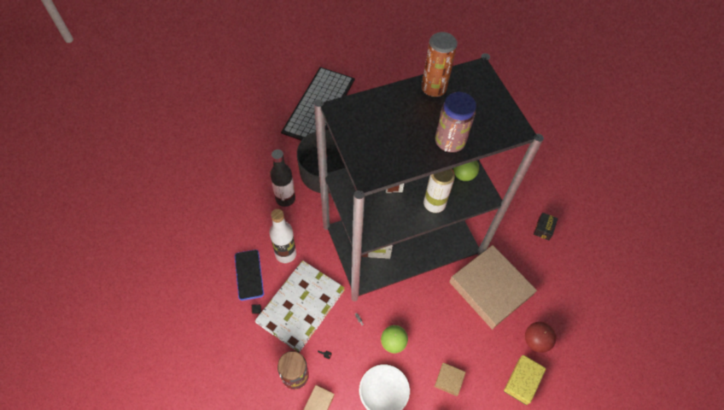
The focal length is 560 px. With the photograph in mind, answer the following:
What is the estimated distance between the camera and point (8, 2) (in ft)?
6.730

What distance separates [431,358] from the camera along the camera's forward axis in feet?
4.782

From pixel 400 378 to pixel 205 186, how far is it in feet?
2.634

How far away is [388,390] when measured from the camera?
1.411 m

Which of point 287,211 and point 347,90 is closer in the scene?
point 287,211

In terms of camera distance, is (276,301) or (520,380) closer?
(520,380)

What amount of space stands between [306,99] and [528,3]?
950mm

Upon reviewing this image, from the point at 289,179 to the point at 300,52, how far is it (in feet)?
2.033

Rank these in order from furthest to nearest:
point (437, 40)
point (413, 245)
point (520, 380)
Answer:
point (413, 245) > point (520, 380) > point (437, 40)

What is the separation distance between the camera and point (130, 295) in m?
1.519

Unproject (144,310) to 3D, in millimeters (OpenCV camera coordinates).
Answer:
(-580, 281, 1500)

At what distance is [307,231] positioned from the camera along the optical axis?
1627 millimetres

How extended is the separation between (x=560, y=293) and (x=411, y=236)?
524 millimetres

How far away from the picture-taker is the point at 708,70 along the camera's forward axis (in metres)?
1.979

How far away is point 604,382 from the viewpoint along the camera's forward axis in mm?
1439

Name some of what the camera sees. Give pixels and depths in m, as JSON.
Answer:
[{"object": "bowl", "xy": [384, 389], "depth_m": 1.413}, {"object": "box", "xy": [493, 286], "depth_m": 1.515}, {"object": "jar", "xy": [293, 370], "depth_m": 1.319}, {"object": "can", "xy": [439, 190], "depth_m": 1.254}]

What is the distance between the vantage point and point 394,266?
5.148 ft

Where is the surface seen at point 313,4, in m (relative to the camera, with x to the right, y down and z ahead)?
(-0.179, -0.744, 2.089)
